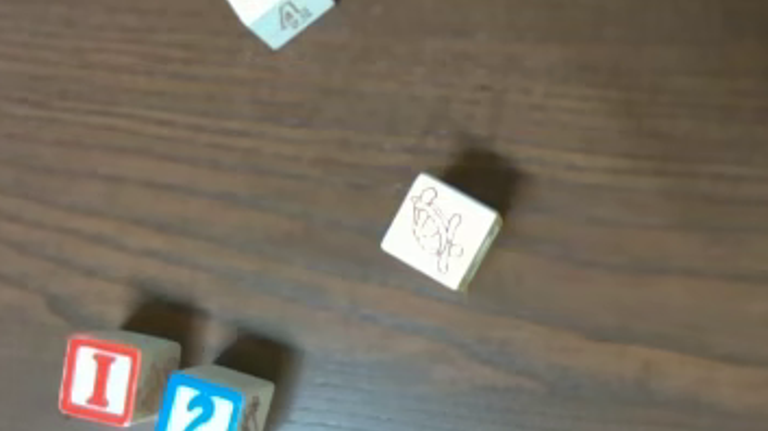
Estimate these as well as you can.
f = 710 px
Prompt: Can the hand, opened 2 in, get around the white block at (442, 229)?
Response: yes

